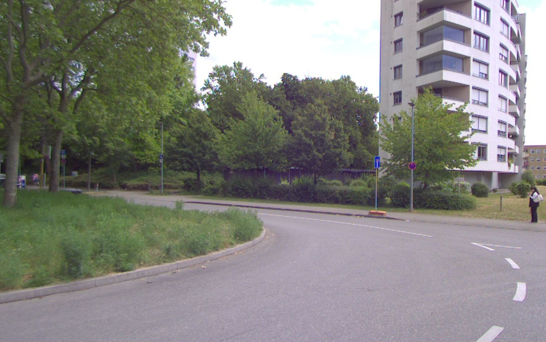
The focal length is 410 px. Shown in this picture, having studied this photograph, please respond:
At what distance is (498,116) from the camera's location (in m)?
44.4

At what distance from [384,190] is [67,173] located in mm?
42084

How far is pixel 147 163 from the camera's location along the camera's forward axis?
163ft

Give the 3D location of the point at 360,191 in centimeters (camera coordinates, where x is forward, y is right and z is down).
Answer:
(2657, 578, 129)

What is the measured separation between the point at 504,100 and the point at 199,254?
48.5 m

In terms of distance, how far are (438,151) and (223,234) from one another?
1813 centimetres

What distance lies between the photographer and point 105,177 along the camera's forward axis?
44.7 metres

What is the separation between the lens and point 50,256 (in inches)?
270

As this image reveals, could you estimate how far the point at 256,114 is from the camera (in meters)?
31.8

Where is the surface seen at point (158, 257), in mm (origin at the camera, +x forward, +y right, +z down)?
(7456, -2046, 1493)

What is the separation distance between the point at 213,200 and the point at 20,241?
20.0 meters

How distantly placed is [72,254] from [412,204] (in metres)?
21.2

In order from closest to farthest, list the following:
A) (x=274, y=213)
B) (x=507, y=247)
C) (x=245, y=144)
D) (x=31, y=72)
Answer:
(x=507, y=247) → (x=31, y=72) → (x=274, y=213) → (x=245, y=144)

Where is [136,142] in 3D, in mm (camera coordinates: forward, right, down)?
(45235, -14553, -2863)

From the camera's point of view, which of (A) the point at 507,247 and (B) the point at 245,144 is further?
(B) the point at 245,144

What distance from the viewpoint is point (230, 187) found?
3311 cm

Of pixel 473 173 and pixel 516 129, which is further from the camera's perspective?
pixel 516 129

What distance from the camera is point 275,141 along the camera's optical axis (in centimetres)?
3117

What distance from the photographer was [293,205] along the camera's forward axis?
955 inches

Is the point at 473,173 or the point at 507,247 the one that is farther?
the point at 473,173

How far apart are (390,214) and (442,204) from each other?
4900 millimetres

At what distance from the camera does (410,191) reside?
959 inches

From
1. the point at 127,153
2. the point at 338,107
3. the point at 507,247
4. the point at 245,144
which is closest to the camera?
the point at 507,247
